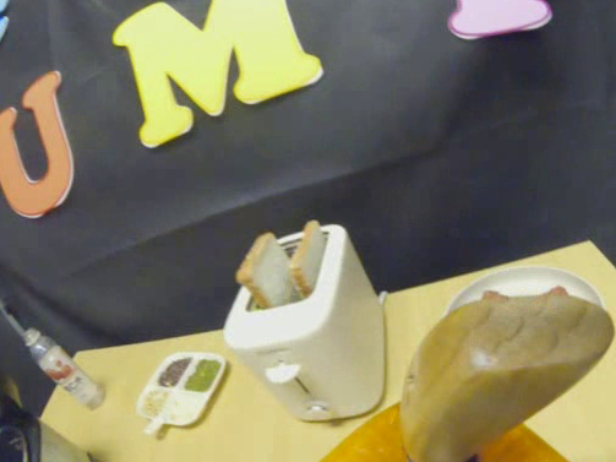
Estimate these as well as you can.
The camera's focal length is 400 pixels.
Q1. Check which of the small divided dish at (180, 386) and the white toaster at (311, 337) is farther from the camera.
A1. the small divided dish

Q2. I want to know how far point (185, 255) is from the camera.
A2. 77.0 centimeters

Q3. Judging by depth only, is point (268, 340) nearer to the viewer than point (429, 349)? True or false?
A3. false

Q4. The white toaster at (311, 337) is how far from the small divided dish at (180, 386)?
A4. 34.4 centimeters

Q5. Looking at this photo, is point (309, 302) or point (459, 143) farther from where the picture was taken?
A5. point (459, 143)

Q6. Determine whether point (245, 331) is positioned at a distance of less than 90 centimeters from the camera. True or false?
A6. true

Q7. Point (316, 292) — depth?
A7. 39.5 centimeters

